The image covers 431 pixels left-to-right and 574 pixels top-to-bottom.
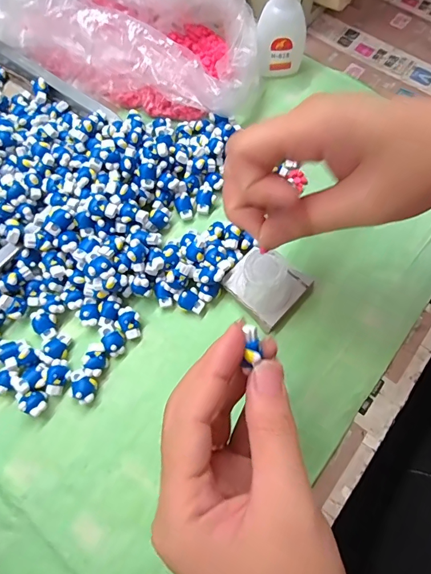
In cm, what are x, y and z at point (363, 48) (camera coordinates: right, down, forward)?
(14.7, -23.8, 37.0)

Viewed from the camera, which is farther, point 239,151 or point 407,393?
point 407,393

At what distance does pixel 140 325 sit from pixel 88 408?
6.2cm

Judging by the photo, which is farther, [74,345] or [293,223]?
[74,345]

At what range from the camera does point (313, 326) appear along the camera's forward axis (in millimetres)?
275

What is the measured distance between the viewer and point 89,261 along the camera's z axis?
0.884 feet

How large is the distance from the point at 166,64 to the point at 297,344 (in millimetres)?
244

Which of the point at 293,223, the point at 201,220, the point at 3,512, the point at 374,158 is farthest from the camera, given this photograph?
the point at 201,220

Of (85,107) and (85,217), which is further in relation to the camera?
(85,107)

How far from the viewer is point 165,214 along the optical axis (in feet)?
0.985

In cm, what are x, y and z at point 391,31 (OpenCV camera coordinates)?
(17.9, -26.0, 37.6)

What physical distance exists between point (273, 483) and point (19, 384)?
181mm

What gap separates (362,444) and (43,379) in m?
0.207

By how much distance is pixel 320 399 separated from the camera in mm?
258

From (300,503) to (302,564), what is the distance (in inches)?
0.73

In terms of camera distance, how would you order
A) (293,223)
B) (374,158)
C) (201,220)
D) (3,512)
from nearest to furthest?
(374,158), (293,223), (3,512), (201,220)

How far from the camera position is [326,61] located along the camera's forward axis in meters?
0.368

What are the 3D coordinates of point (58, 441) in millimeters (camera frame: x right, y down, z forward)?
(-99, 97, 260)

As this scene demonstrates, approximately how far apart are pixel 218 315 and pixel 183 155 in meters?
0.130

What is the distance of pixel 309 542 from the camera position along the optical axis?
14.7cm

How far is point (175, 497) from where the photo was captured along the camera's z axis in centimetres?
15.2

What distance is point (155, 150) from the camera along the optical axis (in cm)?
29.9

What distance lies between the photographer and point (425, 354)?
264 mm
